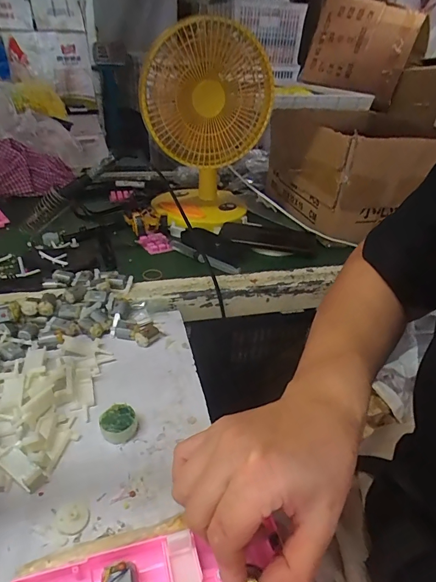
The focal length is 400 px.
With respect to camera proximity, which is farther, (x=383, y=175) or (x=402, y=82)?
(x=402, y=82)

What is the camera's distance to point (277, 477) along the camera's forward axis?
7.95 inches

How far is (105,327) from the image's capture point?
1.555ft

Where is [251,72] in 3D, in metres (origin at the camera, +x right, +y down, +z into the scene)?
(0.055, -0.360, 0.670)

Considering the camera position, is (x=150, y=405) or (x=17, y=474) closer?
(x=17, y=474)

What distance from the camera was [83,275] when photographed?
56.2 centimetres

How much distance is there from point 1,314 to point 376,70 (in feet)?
5.278

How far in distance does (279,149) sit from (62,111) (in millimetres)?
1145

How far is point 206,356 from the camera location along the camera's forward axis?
1.039 m

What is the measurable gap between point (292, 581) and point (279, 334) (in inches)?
33.35

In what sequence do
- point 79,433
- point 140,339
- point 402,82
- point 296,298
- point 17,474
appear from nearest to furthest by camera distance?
point 17,474
point 79,433
point 140,339
point 296,298
point 402,82

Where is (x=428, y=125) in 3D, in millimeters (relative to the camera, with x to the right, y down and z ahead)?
(802, -630, 1559)

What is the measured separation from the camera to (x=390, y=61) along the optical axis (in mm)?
1534

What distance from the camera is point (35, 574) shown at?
225mm

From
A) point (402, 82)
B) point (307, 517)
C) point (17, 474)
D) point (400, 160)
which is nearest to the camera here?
point (307, 517)

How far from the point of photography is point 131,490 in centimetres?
31.3

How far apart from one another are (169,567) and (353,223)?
0.596m

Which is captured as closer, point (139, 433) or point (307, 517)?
point (307, 517)

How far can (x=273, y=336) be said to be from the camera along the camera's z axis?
3.428ft

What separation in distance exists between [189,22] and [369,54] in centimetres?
121.5

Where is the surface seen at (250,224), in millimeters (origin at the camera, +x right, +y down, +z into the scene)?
(61, -126, 762)

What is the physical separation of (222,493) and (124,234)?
58.1cm

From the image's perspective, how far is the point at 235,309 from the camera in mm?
575
